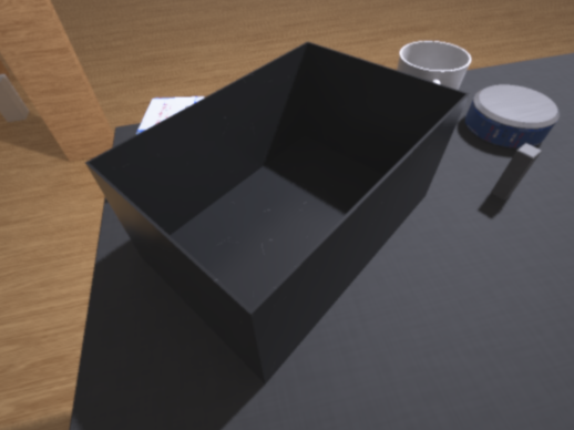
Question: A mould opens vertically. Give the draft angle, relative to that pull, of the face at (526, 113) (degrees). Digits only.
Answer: 90

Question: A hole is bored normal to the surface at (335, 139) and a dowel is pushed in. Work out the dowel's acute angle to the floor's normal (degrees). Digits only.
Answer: 90

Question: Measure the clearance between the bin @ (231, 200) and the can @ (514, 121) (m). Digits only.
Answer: 0.118

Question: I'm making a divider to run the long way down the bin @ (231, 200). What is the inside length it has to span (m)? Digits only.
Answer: 0.230

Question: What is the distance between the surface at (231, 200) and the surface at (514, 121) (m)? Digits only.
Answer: 0.309

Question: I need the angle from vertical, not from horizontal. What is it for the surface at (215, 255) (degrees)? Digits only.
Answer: 90

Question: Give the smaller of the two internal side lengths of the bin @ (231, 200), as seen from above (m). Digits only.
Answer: 0.153

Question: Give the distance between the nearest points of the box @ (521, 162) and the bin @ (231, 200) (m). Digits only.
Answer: 0.063

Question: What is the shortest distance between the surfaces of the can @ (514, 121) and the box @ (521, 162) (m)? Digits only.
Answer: 0.063

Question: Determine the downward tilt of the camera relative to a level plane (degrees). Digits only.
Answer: 50

